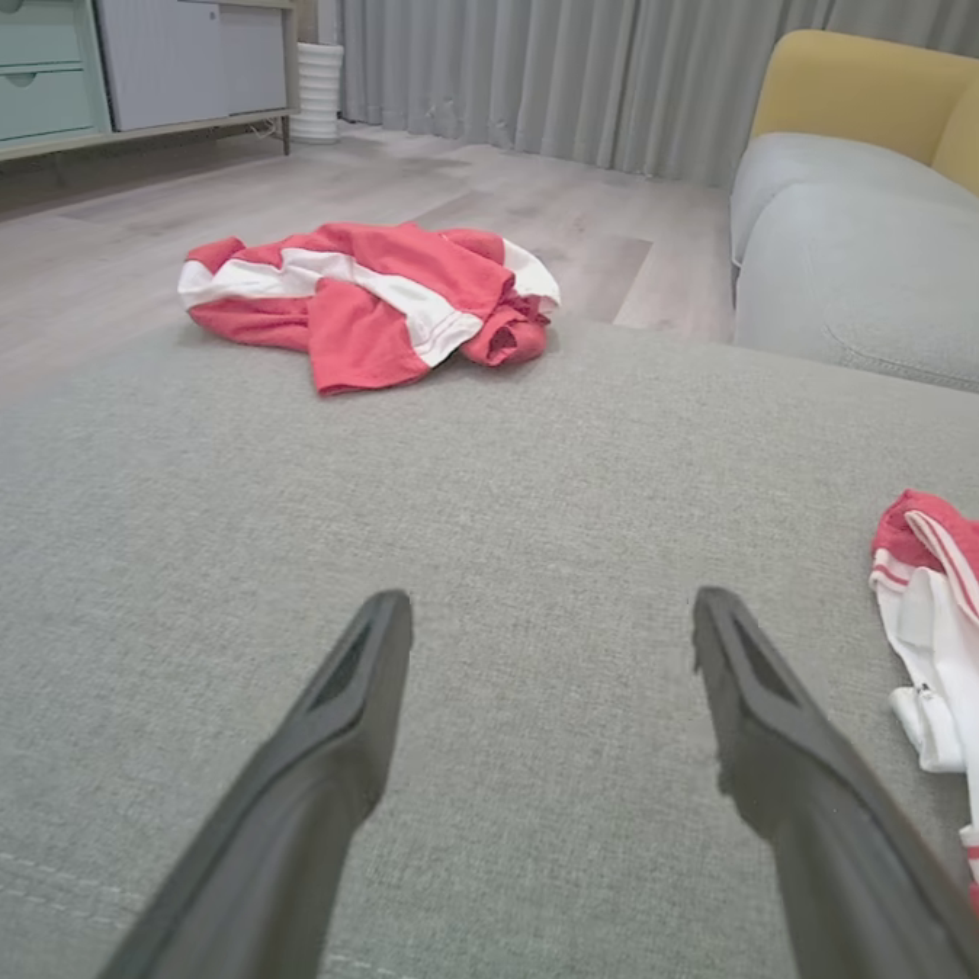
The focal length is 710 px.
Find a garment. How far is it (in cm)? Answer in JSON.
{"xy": [371, 295], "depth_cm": 39.7}
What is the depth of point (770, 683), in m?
0.087
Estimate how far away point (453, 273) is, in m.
0.409
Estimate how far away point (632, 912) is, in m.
0.190
